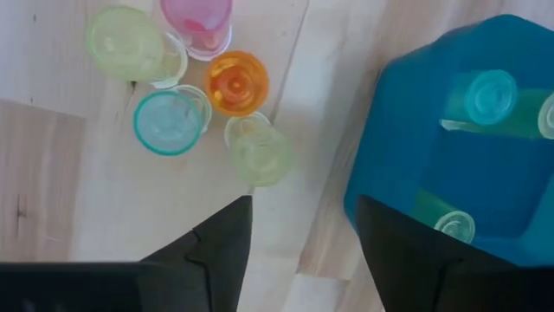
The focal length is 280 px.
what is the distance from camera to the spot at pixel (x=219, y=172) minus the distance to the spot at pixel (x=465, y=60)
A: 79 millimetres
B: 165 millimetres
C: 54 millimetres
D: 114 millimetres
Answer: C
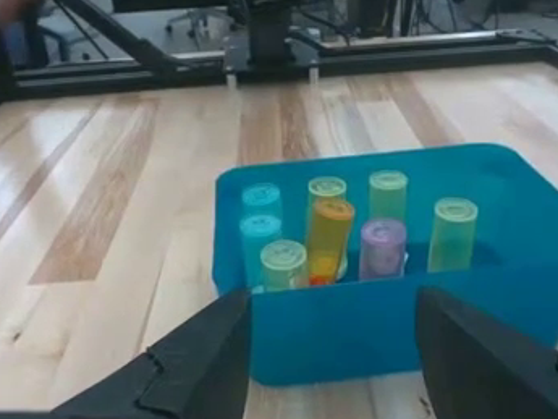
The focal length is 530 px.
what is the distance from camera to the spot at pixel (x=154, y=133) minus the distance to the spot at pixel (x=67, y=186)
A: 51 millimetres
B: 94 millimetres
Answer: B
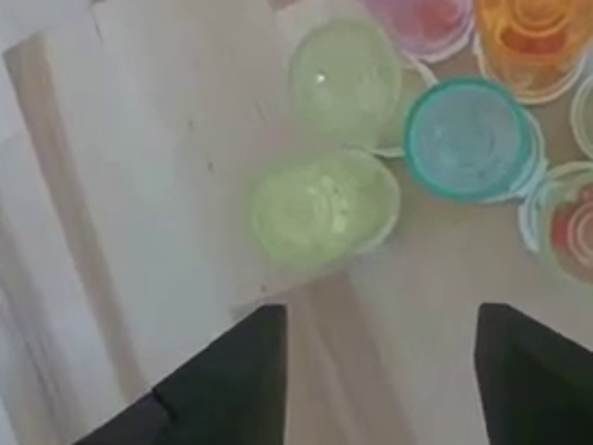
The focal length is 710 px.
what is the distance from camera to the spot at pixel (x=589, y=203) minus the distance to the spot at pixel (x=179, y=378)
A: 159 millimetres
B: 93 millimetres
Answer: B
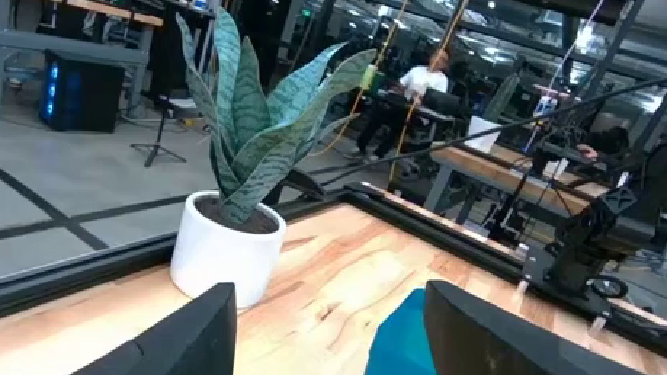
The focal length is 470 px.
what is the distance from camera to the spot at pixel (x=449, y=6) minus the distance to the spot at pixel (x=522, y=80)
A: 684 millimetres
B: 1183 millimetres
C: 3544 millimetres
D: 2048 millimetres
Answer: B
